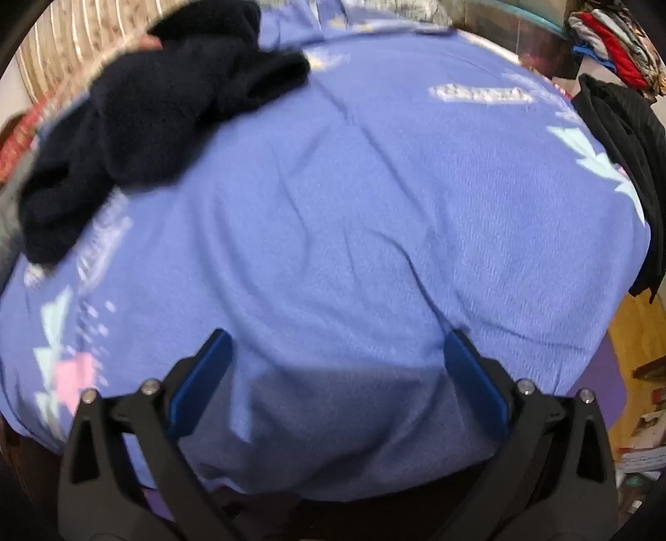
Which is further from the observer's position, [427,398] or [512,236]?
[512,236]

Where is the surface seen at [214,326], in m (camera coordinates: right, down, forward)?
(-0.063, 0.032, 0.118)

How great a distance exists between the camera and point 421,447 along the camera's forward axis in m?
0.089

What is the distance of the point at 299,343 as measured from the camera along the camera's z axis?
4.27 inches

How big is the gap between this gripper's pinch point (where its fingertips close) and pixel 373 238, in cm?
5.3

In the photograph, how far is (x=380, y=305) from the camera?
112mm

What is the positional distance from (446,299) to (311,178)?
0.357 feet

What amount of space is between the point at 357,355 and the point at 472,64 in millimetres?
454

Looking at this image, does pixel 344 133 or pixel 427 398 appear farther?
pixel 344 133

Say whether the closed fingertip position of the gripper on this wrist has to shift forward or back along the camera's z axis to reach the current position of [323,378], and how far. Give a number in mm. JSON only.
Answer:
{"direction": "back", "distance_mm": 27}

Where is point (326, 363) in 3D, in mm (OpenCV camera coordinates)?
(-5, 42, 104)

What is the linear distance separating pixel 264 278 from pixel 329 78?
0.278 metres

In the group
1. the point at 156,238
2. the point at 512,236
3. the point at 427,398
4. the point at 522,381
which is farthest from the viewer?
the point at 156,238

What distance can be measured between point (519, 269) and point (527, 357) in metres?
0.044

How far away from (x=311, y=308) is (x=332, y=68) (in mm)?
345

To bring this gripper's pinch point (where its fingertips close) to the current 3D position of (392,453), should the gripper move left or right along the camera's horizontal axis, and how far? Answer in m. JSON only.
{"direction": "right", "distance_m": 0.023}

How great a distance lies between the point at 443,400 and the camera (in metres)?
0.094

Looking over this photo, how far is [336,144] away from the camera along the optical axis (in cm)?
17.5

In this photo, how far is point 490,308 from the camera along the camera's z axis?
0.331ft

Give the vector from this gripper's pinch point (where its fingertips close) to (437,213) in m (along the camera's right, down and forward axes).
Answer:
(0.054, -0.064, 0.003)

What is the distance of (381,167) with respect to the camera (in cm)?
15.6

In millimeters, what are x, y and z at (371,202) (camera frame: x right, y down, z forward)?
(19, -35, 142)

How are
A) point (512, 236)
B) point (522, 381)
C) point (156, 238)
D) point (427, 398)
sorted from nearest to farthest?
point (522, 381) → point (427, 398) → point (512, 236) → point (156, 238)

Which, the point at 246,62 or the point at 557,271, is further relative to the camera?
the point at 246,62

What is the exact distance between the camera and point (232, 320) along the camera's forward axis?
0.390 ft

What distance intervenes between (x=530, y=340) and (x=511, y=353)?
13 millimetres

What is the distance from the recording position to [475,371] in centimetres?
7.7
